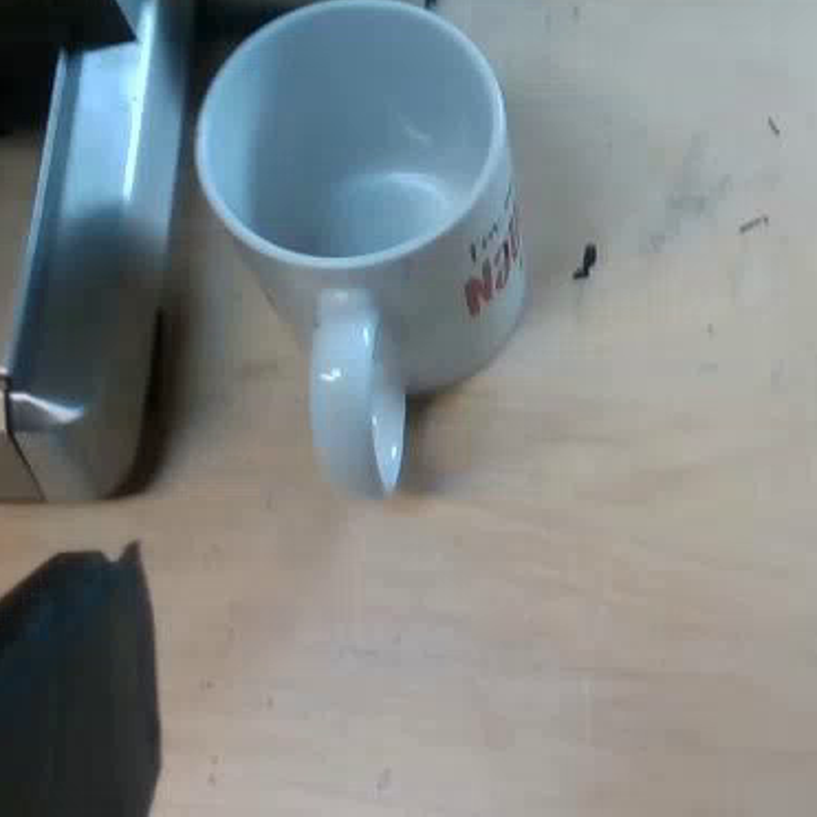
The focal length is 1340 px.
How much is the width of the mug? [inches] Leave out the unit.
2.8
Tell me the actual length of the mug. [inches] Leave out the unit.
4.8
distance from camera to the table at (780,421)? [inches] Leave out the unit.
16.1
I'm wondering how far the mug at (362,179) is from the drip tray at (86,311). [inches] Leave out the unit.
3.8
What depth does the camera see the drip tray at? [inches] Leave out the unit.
15.0
